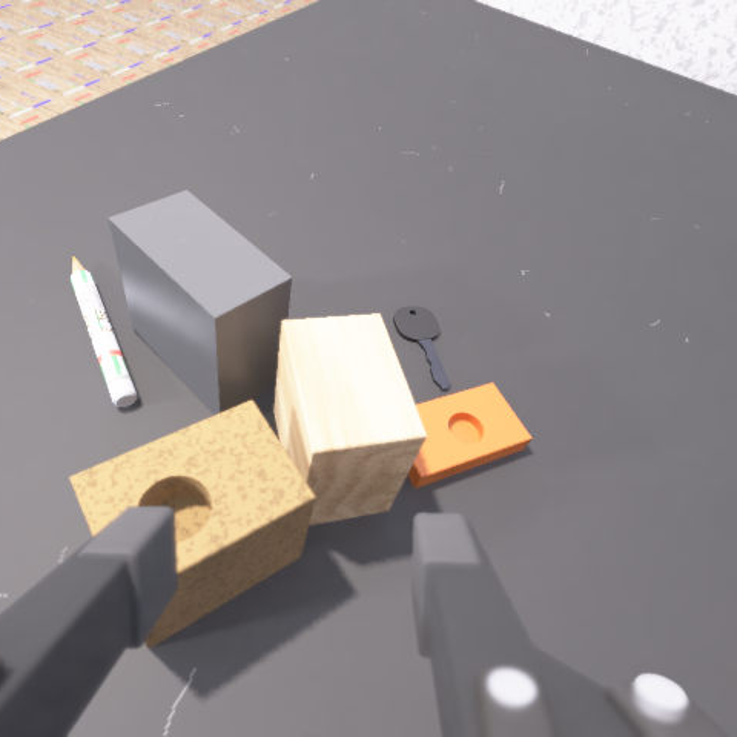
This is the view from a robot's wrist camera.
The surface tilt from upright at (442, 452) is 90 deg.
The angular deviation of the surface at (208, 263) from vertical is 90 deg.
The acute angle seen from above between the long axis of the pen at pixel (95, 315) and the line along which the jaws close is 59 deg.
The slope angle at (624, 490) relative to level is 0 deg.
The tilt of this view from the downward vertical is 40 deg.
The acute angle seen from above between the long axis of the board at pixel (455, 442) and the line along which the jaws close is 26 deg.
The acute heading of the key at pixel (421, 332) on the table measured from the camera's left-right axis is 75 deg.
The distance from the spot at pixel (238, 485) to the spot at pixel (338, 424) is 4 centimeters.
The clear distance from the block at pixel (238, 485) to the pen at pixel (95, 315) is 5 centimeters.
